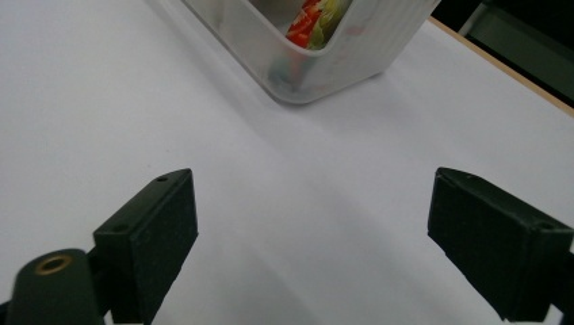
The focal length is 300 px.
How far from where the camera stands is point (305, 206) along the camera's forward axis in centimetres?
16.9

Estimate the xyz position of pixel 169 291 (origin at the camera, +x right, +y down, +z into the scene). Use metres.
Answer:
(-0.051, 0.057, 0.128)

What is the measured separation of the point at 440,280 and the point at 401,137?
105 mm

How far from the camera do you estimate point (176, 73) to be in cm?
20.4

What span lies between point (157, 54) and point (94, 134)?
0.260 feet

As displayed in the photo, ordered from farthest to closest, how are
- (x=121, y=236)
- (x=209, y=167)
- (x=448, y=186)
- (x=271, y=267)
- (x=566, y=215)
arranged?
(x=566, y=215), (x=209, y=167), (x=271, y=267), (x=448, y=186), (x=121, y=236)

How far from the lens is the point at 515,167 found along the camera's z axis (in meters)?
0.239

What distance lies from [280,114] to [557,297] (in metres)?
0.167

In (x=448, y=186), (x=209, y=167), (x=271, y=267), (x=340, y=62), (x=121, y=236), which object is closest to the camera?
(x=121, y=236)

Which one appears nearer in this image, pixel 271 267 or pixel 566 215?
pixel 271 267

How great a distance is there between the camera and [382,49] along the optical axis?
215 mm

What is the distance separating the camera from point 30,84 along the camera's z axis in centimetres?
17.1

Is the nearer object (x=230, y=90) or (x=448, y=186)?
(x=448, y=186)

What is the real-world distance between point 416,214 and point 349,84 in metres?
0.110

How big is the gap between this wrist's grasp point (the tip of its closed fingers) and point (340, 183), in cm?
7.7

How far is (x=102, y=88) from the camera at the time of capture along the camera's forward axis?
0.596ft

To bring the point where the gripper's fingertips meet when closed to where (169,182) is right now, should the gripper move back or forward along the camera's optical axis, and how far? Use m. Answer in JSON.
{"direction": "back", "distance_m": 0.027}

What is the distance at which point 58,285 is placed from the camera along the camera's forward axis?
5.3cm

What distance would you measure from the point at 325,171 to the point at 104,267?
0.463 feet

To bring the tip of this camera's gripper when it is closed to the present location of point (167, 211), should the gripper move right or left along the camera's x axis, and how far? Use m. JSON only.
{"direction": "left", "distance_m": 0.040}

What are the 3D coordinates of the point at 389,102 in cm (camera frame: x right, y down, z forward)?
(8.6, -5.0, 24.5)

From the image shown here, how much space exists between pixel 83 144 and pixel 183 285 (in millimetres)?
95

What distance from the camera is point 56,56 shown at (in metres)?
0.187

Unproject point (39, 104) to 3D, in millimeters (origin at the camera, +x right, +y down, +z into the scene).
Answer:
(-139, -32, 165)

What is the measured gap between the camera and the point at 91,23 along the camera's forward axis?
21.1cm

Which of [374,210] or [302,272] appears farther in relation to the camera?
[374,210]

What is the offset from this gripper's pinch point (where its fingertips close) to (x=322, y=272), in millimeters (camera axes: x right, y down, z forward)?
(10, 50, 38)
